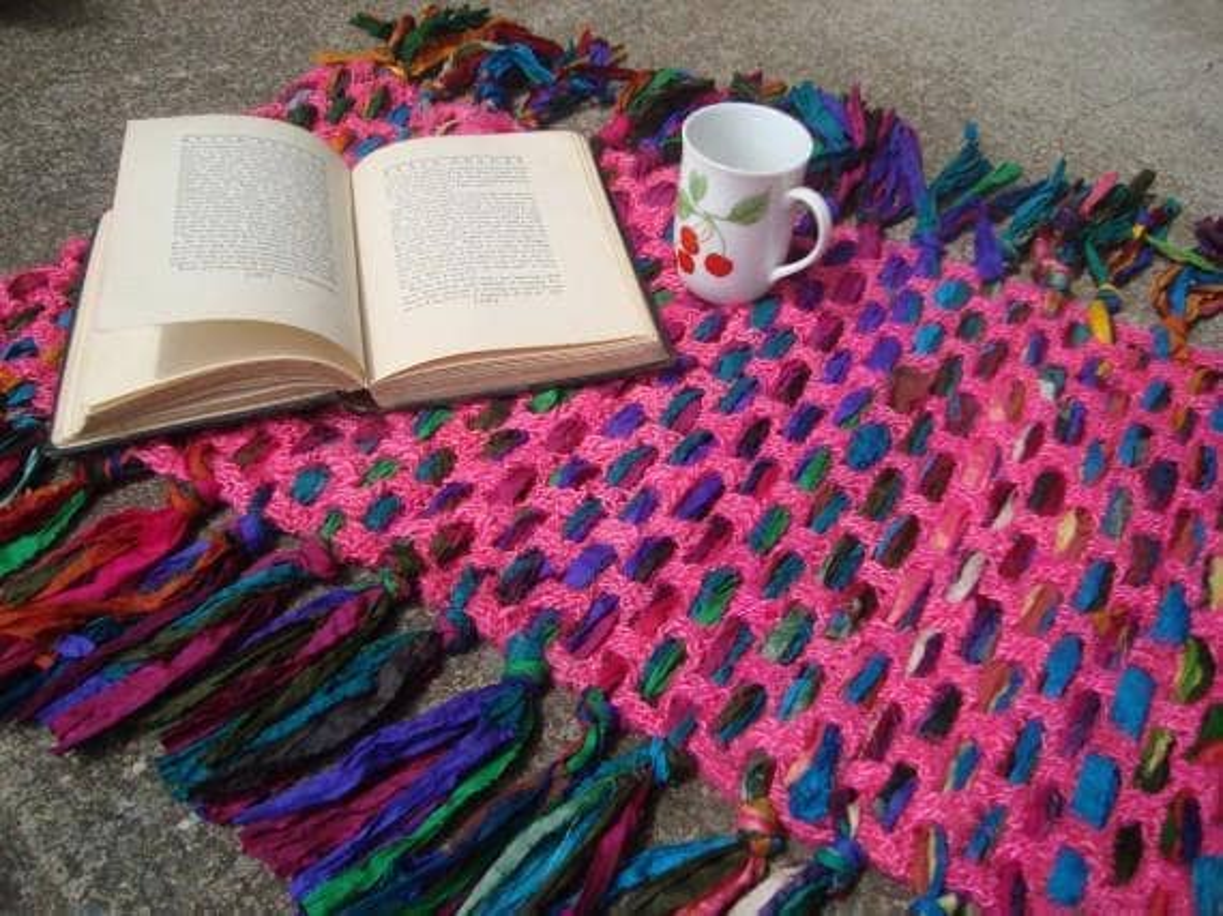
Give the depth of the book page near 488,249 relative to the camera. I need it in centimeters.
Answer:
Around 74.6 cm
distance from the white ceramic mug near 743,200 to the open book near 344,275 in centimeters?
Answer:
Around 20.2 cm
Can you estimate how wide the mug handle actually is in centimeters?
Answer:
Around 2.9 cm
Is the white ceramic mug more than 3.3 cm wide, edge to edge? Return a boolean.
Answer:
True
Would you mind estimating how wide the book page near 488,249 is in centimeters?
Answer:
Around 13.9 cm
